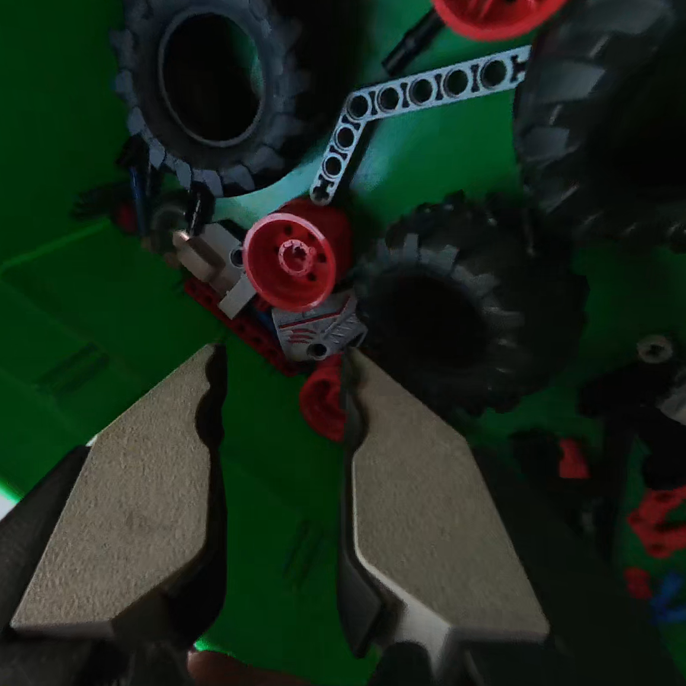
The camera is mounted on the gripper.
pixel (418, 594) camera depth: 0.065 metres
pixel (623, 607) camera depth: 0.067 metres
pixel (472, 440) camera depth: 0.182 metres
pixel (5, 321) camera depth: 0.137 metres
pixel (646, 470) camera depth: 0.156 metres
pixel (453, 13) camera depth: 0.105 metres
